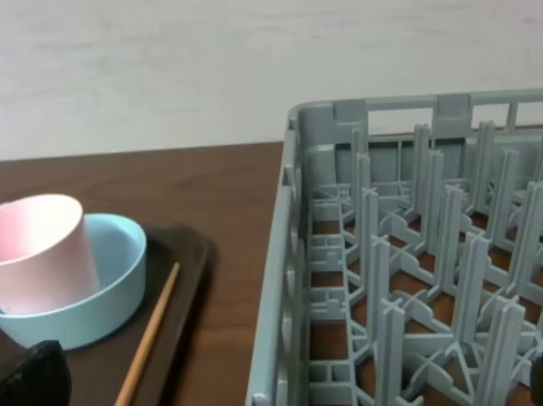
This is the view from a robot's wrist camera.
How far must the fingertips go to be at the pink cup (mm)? 237
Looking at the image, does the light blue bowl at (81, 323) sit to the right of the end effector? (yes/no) no
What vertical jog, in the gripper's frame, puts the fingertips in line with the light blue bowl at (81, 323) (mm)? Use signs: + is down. 126
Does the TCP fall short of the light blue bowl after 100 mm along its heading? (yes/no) yes
